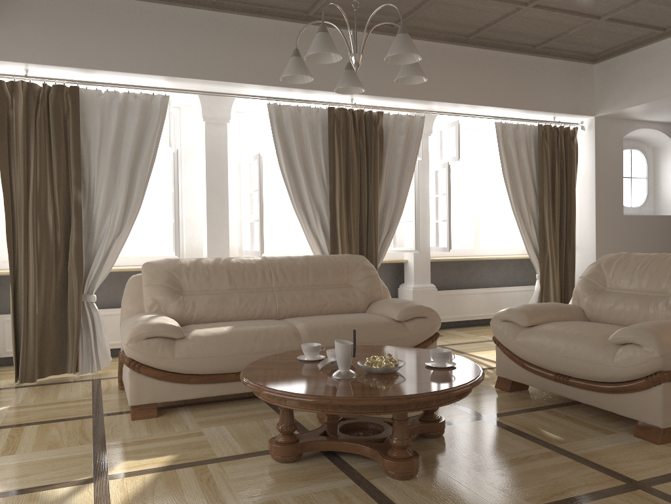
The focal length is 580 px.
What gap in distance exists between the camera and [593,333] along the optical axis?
3.24 meters

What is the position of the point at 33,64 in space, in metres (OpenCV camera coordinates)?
(-2.17, -1.34, 4.17)

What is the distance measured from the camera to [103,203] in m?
4.50

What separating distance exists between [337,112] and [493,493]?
369cm

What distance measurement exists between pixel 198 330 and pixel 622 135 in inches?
205

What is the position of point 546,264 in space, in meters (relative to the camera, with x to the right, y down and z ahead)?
(2.22, 0.13, 6.11)

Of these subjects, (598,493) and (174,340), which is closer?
(598,493)

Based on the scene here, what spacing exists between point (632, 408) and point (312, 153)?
3246 mm

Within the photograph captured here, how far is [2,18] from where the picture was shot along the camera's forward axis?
4.07 meters

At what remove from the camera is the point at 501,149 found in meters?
5.97

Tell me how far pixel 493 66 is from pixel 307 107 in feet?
6.42

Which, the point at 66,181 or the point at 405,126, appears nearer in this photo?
the point at 66,181

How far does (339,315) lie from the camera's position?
4.12m

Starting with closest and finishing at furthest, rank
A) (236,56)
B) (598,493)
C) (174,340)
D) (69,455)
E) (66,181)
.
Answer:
(598,493) → (69,455) → (174,340) → (66,181) → (236,56)

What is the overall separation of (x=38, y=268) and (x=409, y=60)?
3.15 meters

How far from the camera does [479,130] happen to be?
271 inches

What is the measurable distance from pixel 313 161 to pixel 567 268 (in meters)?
3.06

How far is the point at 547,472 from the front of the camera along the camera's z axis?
2.49m

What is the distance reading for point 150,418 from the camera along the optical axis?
11.0ft

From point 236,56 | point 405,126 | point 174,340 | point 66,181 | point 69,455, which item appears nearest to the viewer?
point 69,455

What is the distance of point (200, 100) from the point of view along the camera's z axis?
5.09 metres

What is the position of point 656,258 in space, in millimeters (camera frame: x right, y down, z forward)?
(1984, 43, 3594)
